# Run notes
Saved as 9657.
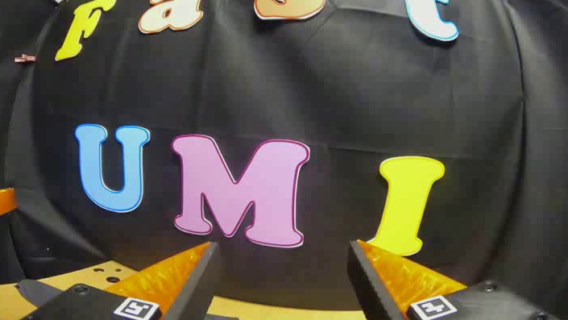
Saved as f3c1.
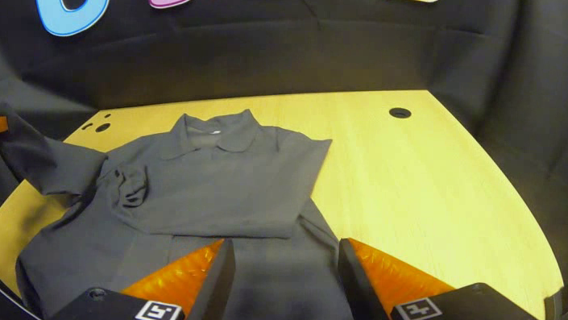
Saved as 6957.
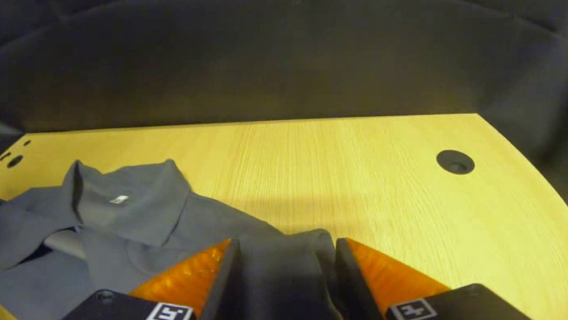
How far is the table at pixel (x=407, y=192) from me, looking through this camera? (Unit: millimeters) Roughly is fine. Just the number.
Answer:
259
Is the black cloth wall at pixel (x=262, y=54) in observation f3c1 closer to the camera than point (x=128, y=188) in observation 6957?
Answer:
No
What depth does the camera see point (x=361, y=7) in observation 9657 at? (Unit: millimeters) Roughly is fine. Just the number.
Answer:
558
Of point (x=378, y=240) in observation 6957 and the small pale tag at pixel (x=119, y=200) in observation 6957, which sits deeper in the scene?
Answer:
small pale tag at pixel (x=119, y=200) in observation 6957
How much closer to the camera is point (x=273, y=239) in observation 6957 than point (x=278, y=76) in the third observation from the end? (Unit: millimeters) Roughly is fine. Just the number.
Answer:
382
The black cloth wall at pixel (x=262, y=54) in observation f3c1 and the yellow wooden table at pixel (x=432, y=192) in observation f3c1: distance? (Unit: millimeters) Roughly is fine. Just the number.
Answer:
499
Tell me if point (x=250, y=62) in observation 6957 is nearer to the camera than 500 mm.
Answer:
Yes
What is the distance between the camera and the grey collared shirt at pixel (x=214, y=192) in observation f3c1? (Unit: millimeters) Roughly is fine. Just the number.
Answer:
408
